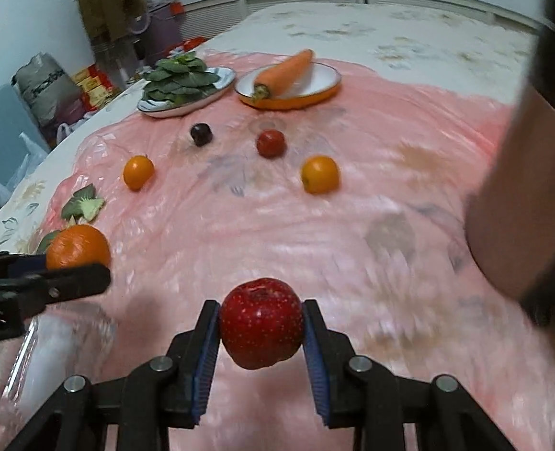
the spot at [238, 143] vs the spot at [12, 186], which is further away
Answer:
The spot at [12, 186], I'd say.
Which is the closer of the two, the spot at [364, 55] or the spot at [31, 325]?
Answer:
The spot at [31, 325], it seems.
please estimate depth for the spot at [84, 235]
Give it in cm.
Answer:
The spot at [84, 235] sits about 14.8 cm away.
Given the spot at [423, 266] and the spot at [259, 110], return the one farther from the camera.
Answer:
The spot at [259, 110] lies farther out.
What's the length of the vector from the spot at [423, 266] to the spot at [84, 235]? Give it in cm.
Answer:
24.1 cm or so.
